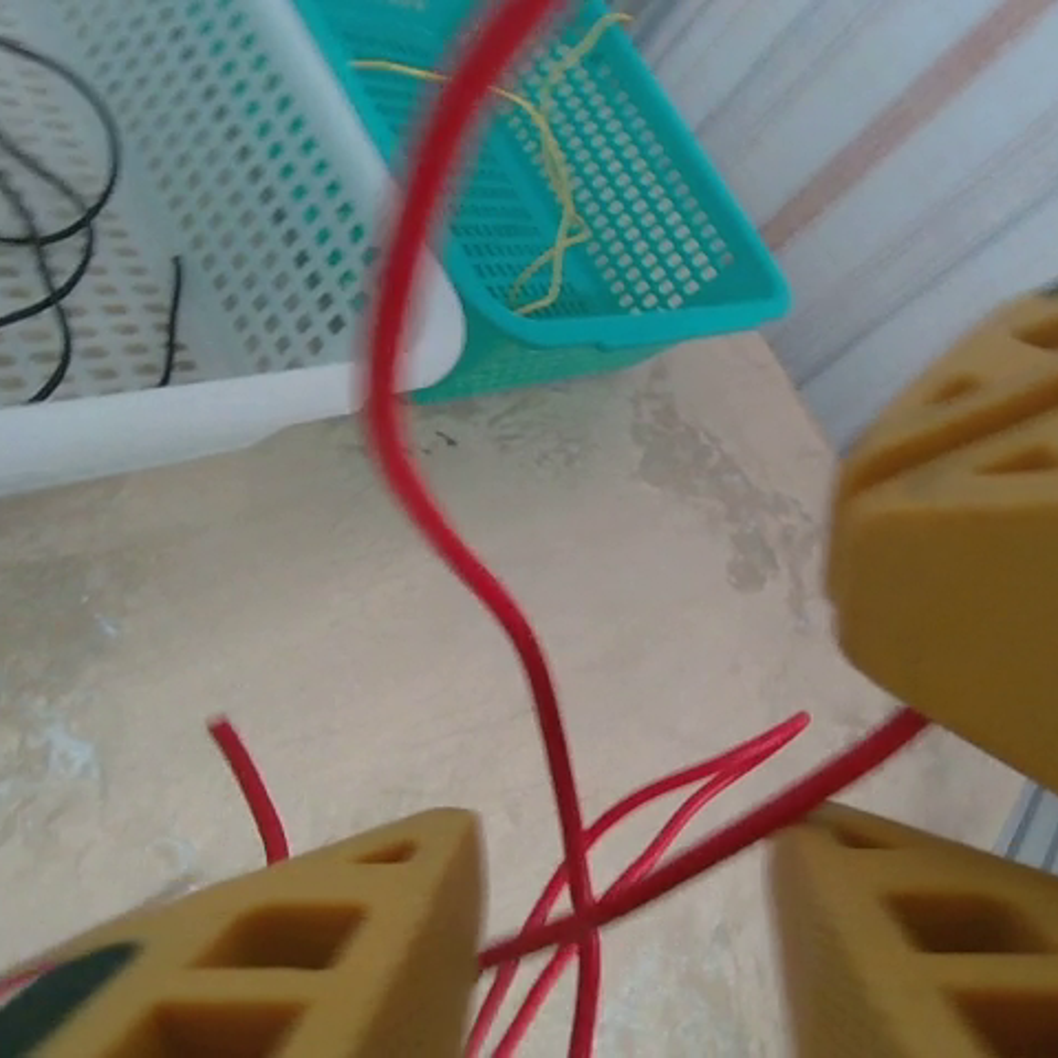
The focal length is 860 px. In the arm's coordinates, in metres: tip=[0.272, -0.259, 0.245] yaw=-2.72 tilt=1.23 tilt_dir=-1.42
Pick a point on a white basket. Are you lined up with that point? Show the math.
White basket: pixel (254, 170)
Going straight down, the gripper lands at: (618, 836)
Error right in the picture ≈ -0.066 m
Error up in the picture ≈ 0.292 m
Picture right, in the arm's axes = (cos(yaw), sin(yaw)) = (cos(-2.72), sin(-2.72)) = (-0.912, -0.409)
Picture up, in the arm's axes = (-sin(yaw), cos(yaw)) = (0.409, -0.912)
Move = error right × picture right + error up × picture up = -0.066 × (-0.912, -0.409) + 0.292 × (0.409, -0.912) = (0.180, -0.239) m
Goal = tip + move = (0.272, -0.259) + (0.180, -0.239) = (0.452, -0.498) m
Length of the move = √(0.180² + (-0.239)²) = 0.299 m
Lined up (within 0.02 m)? 0.299 ≥ 0.02, so no
